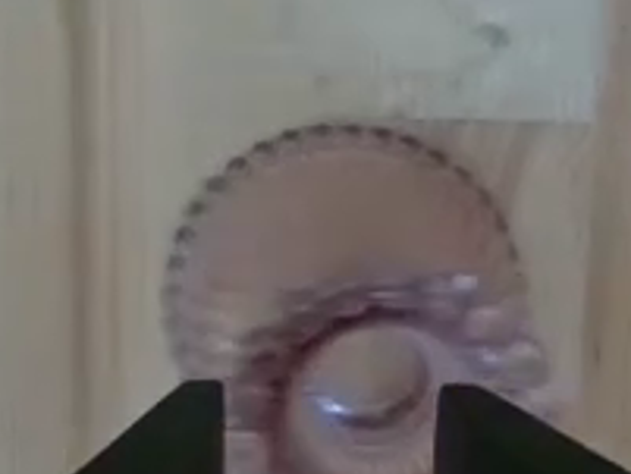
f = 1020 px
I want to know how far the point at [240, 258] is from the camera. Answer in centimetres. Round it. 19 cm
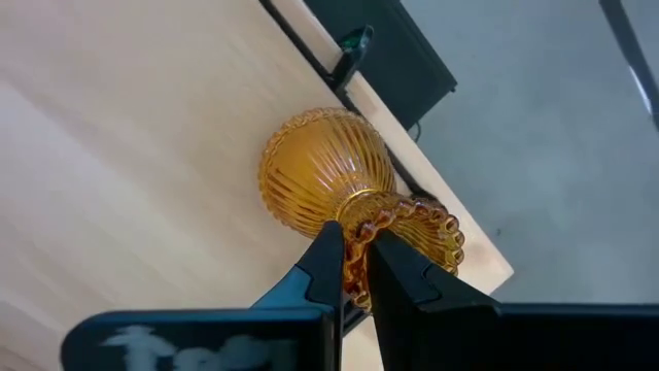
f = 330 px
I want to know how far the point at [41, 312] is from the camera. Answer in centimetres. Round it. 17 cm
